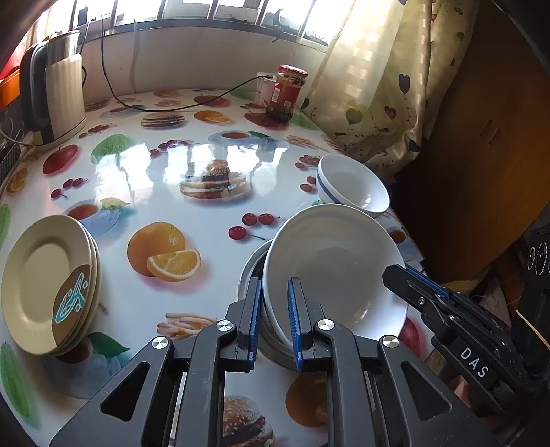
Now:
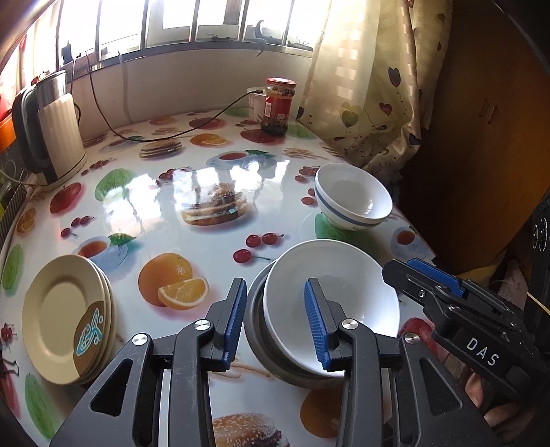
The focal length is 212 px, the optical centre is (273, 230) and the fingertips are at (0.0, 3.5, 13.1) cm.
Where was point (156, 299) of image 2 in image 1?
[144, 268]
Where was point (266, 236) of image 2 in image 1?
[263, 216]
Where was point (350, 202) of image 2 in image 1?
[349, 193]
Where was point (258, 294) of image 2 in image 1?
[253, 272]
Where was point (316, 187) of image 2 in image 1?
[318, 174]
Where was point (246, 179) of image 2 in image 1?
[241, 160]
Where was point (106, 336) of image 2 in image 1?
[89, 303]
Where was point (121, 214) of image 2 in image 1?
[116, 179]
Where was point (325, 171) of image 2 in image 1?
[327, 160]
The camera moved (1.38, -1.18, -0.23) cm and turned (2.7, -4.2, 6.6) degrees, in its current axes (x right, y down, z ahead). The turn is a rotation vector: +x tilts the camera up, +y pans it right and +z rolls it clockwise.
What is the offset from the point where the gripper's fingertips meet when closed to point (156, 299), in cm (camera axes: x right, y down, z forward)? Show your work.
Match in image 1: (144, 268)
Lens distortion: too large to triangulate
Estimated depth ≈ 18.3 cm
Right of the camera ≈ -11.9 cm
Down from the camera ≈ 7.0 cm
Offset = (right, down, depth) - fingertips = (-11.9, 7.0, 18.3) - (0.0, 3.5, 13.1) = (-11.9, 3.5, 5.2) cm
Between the fingers? no
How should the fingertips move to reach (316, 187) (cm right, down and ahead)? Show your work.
Match in image 1: (318, 174)
Lens distortion: small
Corrected for the turn = (318, 174) rotated by (-2.7, 4.2, -6.6) degrees = (328, 178)
Disparity in x = 328 - 316 = 12 px
Pixels from centre = 328 - 273 = 55 px
Depth = (focal length × move right - pixels from centre × move ahead) / disparity = (212 × 1.38 - 55 × (-0.23)) / 12 = (292.56 - (-12.65)) / 12 = 305.21 / 12 = 25.4 cm
Right of the camera ≈ 5.3 cm
Down from the camera ≈ -5.4 cm
Offset = (right, down, depth) - fingertips = (5.3, -5.4, 25.4) - (0.0, 3.5, 13.1) = (5.3, -8.9, 12.3) cm
Between the fingers? no
